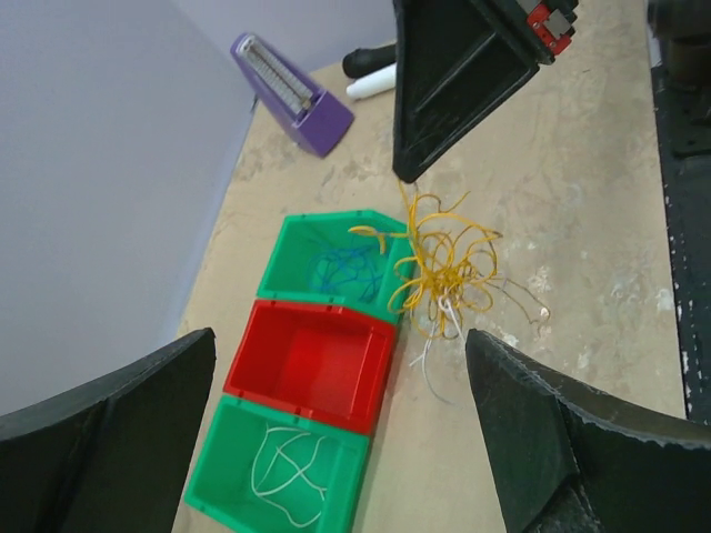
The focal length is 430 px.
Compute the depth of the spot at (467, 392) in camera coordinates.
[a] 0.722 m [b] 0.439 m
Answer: b
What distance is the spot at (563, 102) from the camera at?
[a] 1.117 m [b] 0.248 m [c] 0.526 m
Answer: c
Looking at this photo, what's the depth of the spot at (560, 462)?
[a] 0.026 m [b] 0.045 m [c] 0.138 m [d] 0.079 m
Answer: d
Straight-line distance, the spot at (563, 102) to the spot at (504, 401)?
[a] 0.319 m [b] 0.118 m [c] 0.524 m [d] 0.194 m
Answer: c
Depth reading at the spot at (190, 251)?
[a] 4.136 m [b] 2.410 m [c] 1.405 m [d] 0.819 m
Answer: d
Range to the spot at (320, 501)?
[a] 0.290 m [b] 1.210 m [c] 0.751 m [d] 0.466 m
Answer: d
